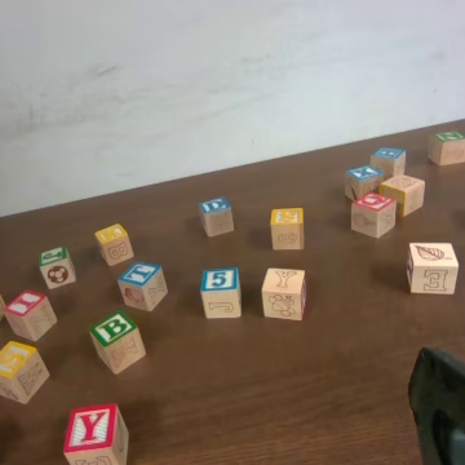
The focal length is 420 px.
Question: I want to know how far the blue-lettered cube at (x=221, y=279) is from the green block at (x=118, y=324). Report lengths in centimetres. Roughly is fine.
Answer: about 9 centimetres

Question: Does the blue-lettered cube at (x=221, y=279) fit in 2 centimetres of space side to side?
Answer: no

Question: camera to the green block at (x=118, y=324) distance pls
Report lengths in centimetres. Roughly is fine.
Answer: about 32 centimetres

